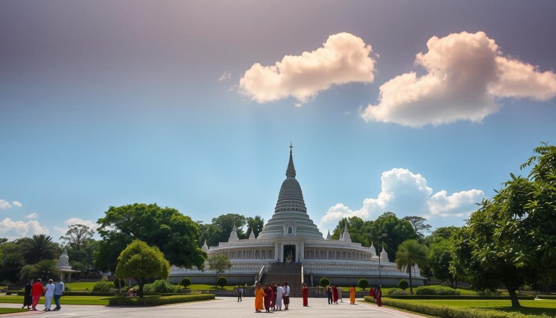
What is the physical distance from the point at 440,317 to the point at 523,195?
8784 mm

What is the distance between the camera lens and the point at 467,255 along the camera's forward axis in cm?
3397

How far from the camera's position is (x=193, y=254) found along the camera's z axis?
57.2m

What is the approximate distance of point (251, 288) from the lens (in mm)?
54812

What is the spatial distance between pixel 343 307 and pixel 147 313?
1597 centimetres

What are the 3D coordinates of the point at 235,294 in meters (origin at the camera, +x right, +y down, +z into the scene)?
(-5.12, 16.45, 52.84)

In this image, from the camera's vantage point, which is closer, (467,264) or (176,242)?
(467,264)

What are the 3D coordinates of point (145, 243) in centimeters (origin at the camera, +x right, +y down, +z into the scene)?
(-1185, 756, 3875)

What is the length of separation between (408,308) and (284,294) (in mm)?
9046

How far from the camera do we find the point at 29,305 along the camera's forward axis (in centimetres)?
2847

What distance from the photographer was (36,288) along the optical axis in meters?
28.4

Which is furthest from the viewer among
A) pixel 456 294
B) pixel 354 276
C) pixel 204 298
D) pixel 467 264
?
pixel 354 276

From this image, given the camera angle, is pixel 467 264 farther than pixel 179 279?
No

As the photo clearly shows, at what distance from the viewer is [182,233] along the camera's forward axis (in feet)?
190

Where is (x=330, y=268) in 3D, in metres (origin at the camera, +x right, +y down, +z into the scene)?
(8.59, 17.70, 70.44)

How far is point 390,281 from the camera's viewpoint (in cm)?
7000

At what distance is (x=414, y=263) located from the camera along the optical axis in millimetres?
59469

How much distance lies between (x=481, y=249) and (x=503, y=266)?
3075mm

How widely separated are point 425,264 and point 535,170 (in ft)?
127

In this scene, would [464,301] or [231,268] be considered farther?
[231,268]

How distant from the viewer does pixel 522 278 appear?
3123cm

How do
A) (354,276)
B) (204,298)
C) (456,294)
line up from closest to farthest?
(204,298) < (456,294) < (354,276)

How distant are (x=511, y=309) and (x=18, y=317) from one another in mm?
30306
